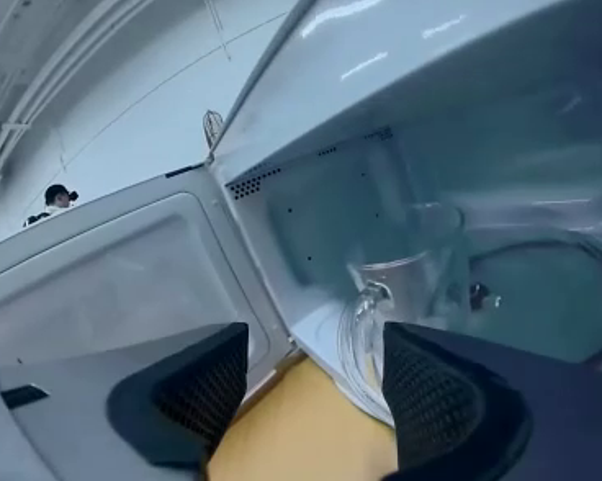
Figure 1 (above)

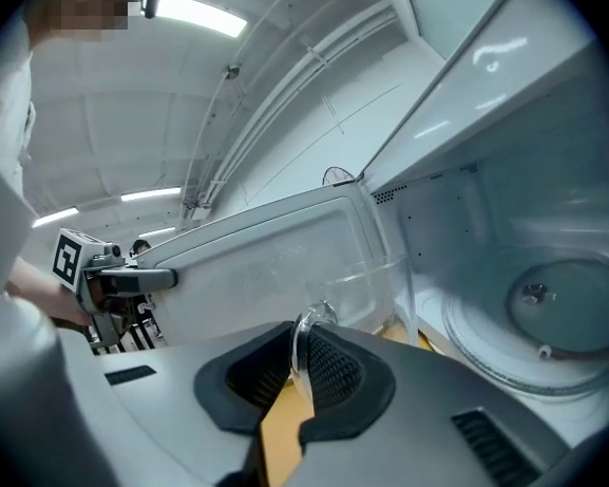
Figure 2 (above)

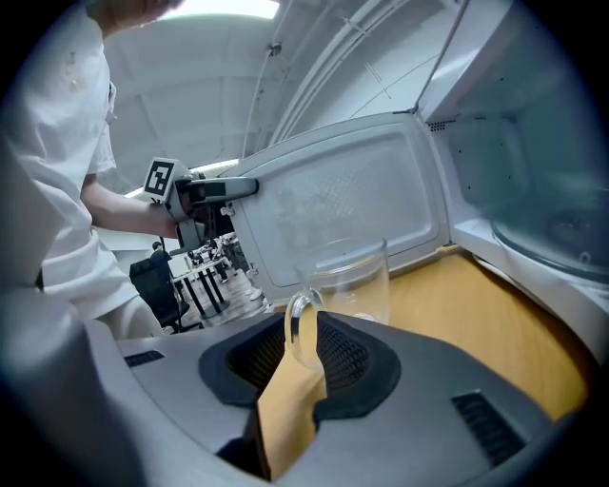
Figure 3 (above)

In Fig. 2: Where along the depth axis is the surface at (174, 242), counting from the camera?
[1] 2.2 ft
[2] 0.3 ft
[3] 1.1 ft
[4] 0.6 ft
4
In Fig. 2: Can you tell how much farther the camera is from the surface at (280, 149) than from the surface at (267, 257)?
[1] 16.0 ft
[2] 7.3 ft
2
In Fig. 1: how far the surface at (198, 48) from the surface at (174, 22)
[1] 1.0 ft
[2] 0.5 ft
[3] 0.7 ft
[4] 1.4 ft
4
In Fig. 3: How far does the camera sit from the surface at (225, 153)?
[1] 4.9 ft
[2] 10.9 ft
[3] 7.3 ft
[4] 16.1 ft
2
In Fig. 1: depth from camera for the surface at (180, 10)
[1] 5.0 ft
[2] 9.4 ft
1
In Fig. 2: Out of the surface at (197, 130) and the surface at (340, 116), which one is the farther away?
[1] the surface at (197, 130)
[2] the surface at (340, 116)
1
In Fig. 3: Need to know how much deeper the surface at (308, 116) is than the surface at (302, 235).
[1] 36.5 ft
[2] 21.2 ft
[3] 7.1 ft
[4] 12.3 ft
3
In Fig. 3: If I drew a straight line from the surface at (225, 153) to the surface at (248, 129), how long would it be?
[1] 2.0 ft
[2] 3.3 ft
2
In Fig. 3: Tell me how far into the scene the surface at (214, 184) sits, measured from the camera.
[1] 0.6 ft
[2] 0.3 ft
1
